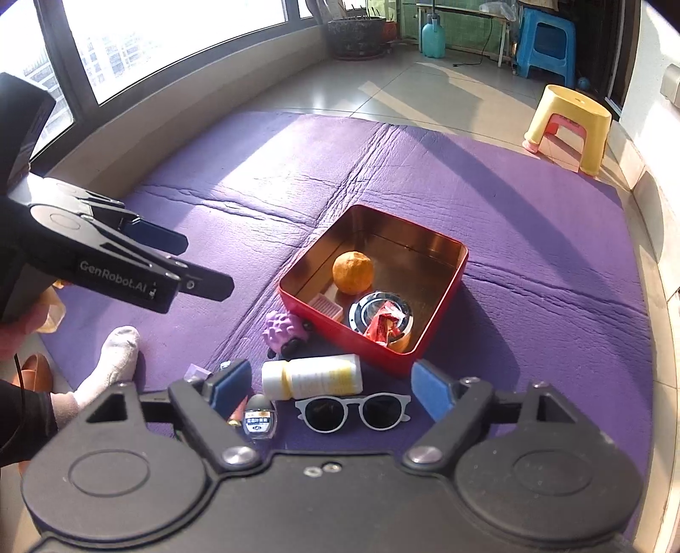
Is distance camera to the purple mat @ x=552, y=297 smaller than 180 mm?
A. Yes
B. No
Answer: B.
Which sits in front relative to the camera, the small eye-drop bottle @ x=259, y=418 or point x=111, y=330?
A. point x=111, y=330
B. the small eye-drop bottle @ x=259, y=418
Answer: B.
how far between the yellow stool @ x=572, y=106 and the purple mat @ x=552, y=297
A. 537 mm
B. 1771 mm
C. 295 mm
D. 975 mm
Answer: A.
